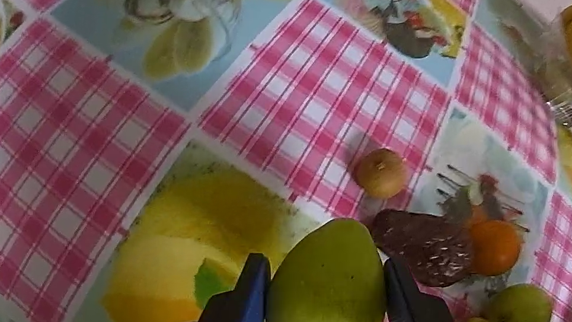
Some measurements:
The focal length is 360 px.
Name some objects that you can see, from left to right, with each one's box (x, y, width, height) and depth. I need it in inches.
- small brown round fruit: [354, 148, 55, 51]; 7.2 in
- small orange fruit: [469, 220, 53, 56]; 7.3 in

